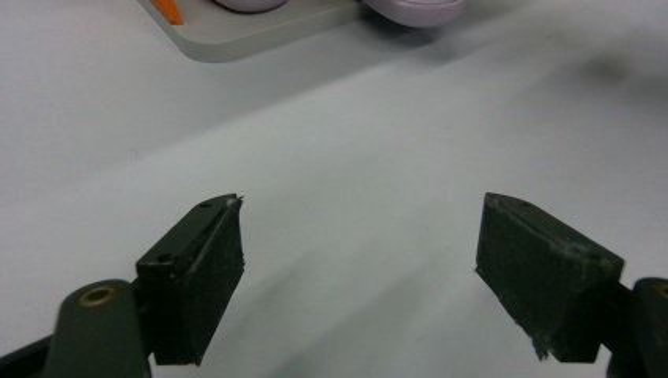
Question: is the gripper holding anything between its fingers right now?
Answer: No, there's nothing between the fingers.

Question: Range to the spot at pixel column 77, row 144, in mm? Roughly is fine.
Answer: 153 millimetres

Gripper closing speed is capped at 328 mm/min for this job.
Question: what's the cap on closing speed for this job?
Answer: 328 mm/min

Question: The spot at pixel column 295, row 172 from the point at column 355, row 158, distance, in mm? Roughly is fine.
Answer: 29 millimetres

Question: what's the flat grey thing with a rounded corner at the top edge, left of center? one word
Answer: Tray

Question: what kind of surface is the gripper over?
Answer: Plain white surface

